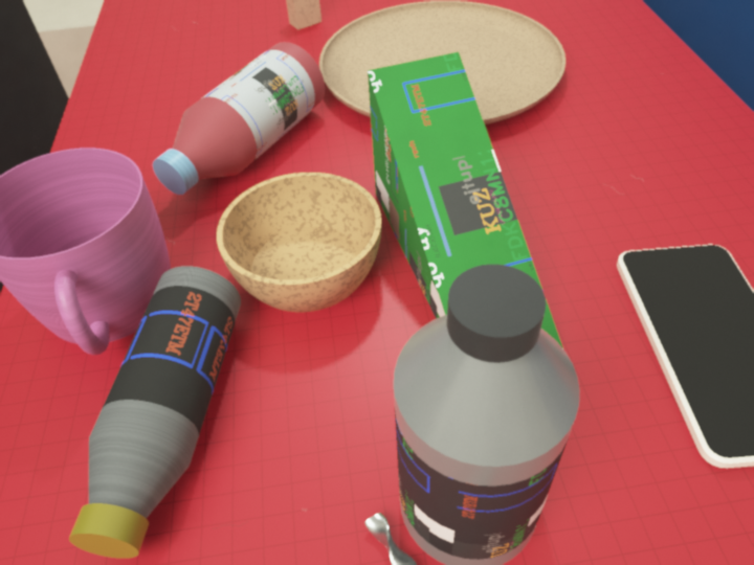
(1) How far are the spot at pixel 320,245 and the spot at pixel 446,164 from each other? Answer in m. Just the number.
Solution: 0.104
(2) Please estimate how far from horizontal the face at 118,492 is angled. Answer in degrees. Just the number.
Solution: 28
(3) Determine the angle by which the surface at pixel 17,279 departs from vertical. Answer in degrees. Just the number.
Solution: 1
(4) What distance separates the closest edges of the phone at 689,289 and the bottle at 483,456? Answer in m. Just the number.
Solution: 0.086
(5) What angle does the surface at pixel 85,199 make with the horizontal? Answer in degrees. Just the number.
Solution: 86
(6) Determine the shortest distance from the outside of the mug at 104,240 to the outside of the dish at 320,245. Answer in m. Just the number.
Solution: 0.033
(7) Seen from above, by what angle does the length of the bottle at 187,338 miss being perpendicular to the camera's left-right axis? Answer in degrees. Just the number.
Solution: 9
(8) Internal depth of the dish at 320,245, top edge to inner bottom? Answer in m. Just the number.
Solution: 0.037
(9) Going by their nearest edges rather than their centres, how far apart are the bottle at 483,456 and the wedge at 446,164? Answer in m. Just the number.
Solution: 0.033
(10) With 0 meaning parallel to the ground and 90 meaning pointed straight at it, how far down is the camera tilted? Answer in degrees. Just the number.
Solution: 48
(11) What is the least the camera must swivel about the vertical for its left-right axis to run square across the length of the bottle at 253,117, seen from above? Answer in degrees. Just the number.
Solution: 34
